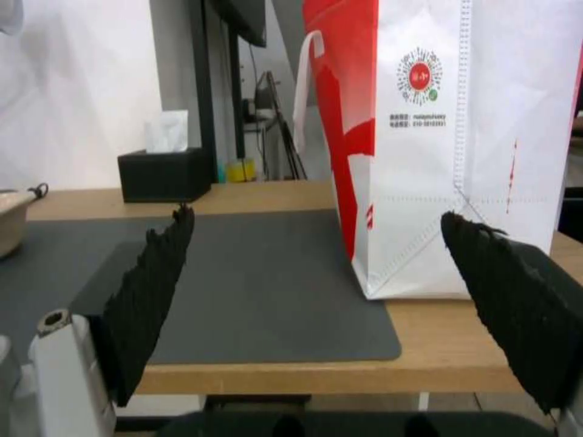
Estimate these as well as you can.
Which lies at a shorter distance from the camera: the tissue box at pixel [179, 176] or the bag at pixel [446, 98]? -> The bag
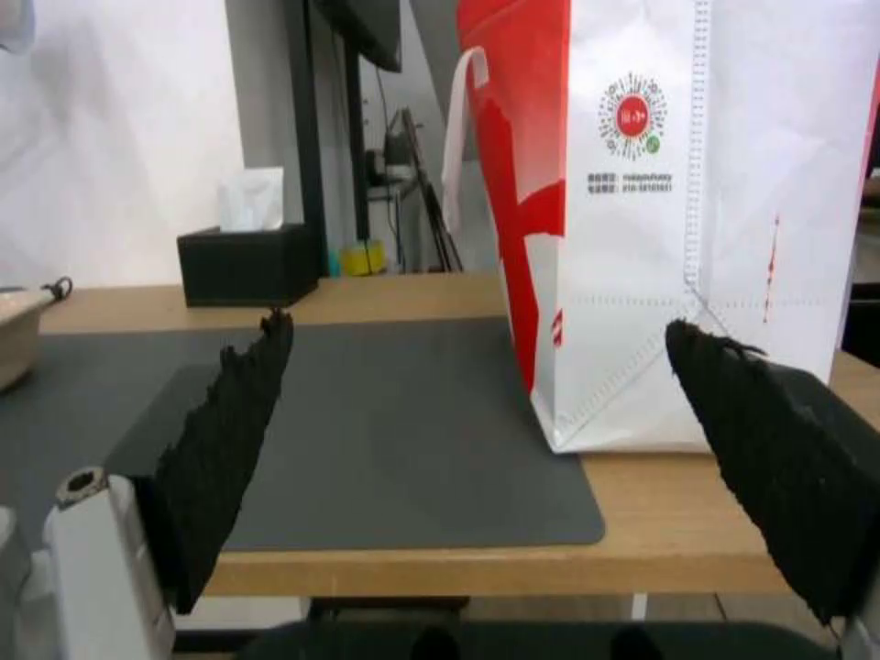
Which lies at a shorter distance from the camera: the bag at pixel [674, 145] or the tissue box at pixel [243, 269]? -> The bag
